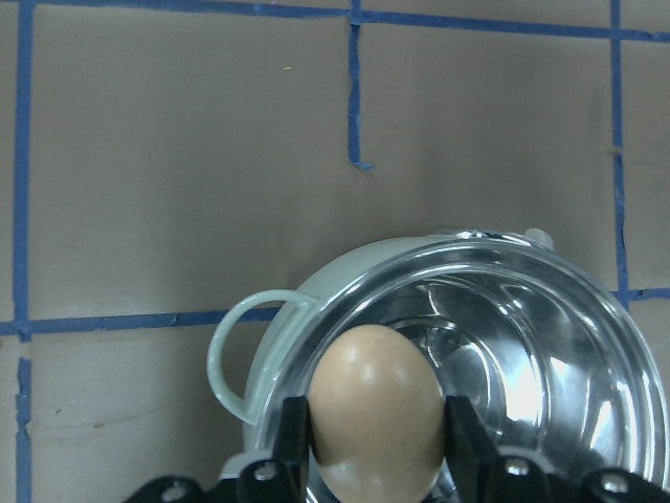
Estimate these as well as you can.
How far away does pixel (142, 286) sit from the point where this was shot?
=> 34.7 cm.
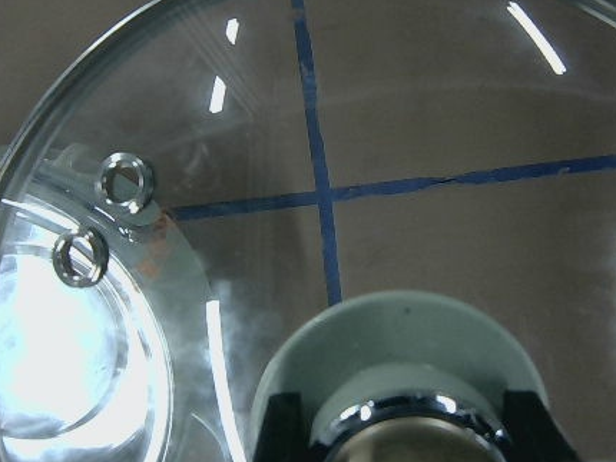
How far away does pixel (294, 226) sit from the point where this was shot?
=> 48.0 cm.
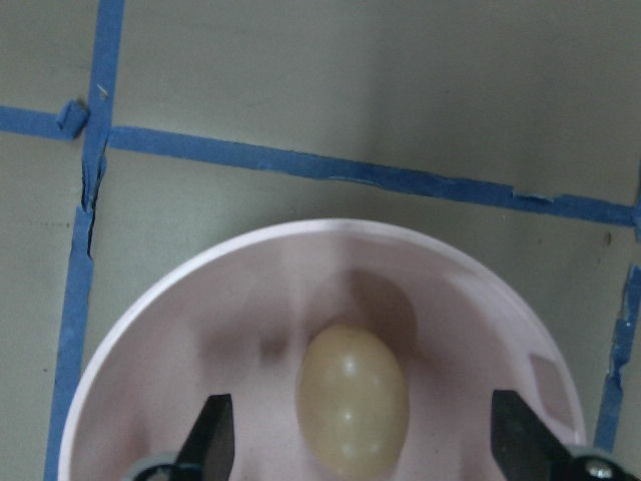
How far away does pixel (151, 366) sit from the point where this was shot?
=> 16.1 cm.
